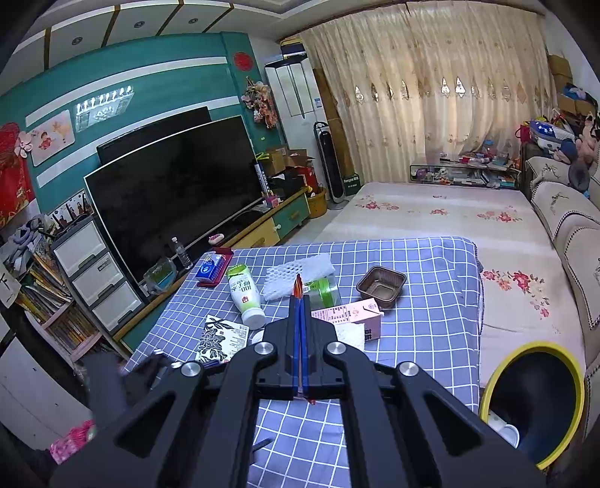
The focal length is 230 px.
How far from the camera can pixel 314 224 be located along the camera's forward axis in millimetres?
2292

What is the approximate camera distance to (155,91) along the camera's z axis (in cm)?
134.1

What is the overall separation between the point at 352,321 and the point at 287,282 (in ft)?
0.606

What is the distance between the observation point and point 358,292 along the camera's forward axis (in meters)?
0.392

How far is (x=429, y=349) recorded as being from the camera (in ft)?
0.830

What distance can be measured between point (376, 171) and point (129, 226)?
103.42 inches

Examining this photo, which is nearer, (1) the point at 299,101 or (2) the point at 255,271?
(2) the point at 255,271

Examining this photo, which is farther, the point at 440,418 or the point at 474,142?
the point at 474,142

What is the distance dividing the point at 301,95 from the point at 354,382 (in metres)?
2.672

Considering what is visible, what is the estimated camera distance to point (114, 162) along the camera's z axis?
109.1cm

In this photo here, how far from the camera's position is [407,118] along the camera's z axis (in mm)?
2114

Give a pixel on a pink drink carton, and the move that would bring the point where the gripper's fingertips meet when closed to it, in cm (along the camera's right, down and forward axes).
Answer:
(353, 315), offset (7.2, 5.6, 16.2)

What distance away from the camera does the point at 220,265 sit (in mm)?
555

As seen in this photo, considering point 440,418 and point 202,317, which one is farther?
point 202,317

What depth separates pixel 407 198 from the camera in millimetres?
1889

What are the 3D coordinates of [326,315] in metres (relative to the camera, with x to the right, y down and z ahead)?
(0.038, 0.095, 0.302)

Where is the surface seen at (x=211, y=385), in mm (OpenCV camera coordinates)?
(-29, 47, 64)

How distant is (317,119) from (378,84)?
0.854 meters
